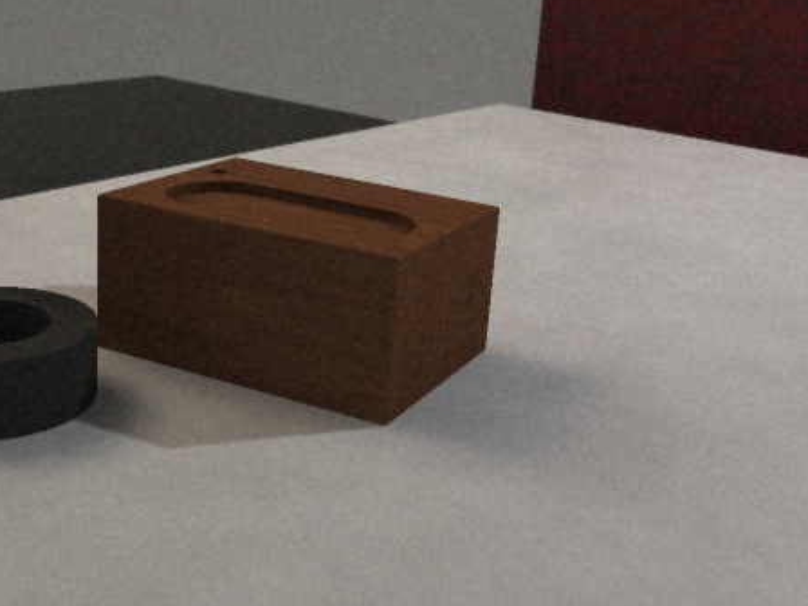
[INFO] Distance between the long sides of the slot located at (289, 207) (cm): 3.2 cm
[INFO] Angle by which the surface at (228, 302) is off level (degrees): 90°
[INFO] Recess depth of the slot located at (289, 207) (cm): 0.3 cm
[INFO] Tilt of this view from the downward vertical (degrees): 71°
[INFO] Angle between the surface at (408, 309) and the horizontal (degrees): 90°
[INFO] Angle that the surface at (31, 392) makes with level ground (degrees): 90°
